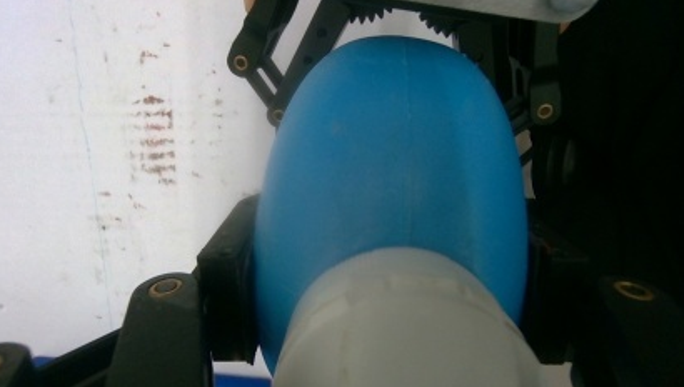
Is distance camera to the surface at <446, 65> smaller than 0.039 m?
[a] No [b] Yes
a
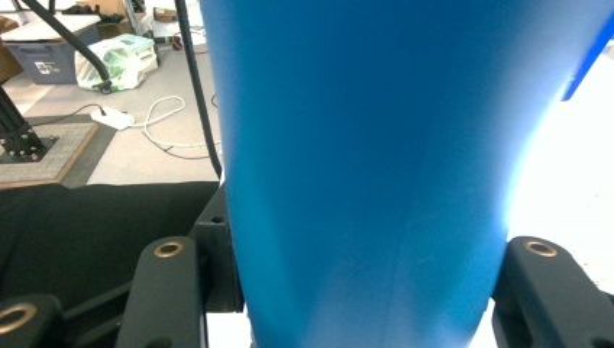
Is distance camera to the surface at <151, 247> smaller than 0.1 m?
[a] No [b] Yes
b
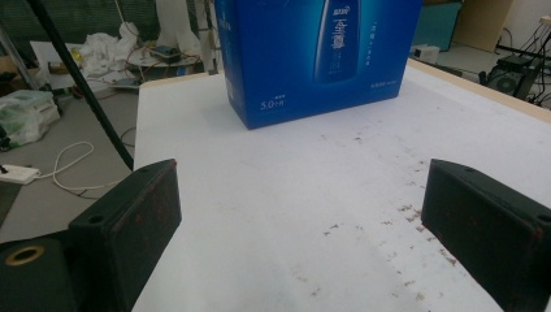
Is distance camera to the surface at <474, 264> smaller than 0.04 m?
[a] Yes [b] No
b
